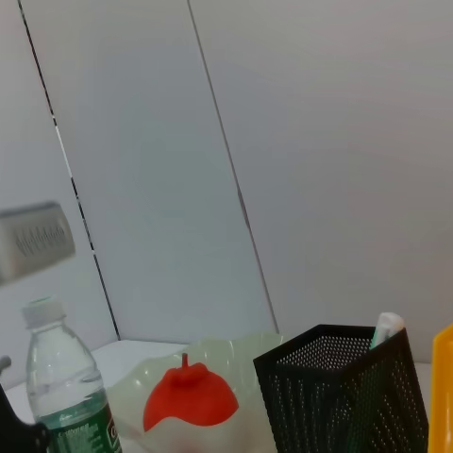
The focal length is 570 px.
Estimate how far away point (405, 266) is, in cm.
56.9
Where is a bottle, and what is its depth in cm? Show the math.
Pixel: (66, 392)
Edge pixels: (28, 390), (98, 370)
Apparent size = sqrt((98 - 28)**2 + (390 - 370)**2) = 73 px
True size ~ 5.7 cm
Depth = focal length * true size / apparent size = 570 * 5.7 / 73 = 44.5 cm
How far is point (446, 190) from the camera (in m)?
0.52
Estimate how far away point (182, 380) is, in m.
0.52
